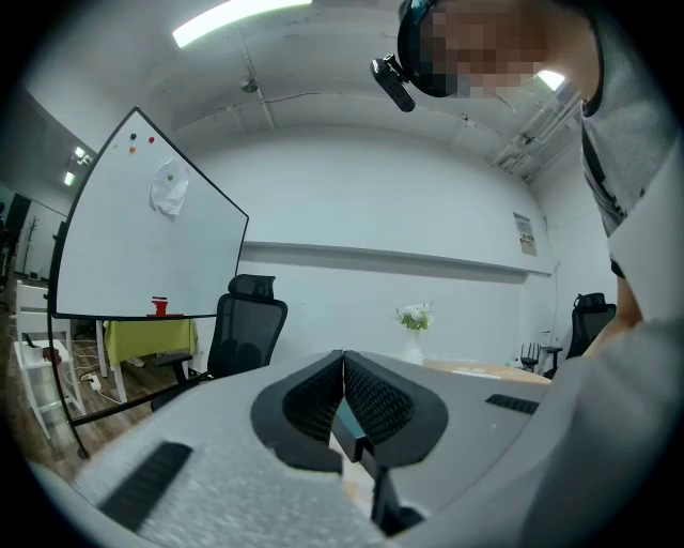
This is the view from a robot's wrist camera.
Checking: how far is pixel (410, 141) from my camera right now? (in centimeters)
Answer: ~155.4 centimeters
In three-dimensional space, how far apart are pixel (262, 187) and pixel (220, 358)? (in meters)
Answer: ~1.514 meters
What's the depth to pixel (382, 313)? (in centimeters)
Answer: ~135.0 centimeters
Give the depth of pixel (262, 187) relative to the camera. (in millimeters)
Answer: ~1416 millimeters
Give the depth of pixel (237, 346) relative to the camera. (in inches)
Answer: ~32.7 inches
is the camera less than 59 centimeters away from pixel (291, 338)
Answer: no
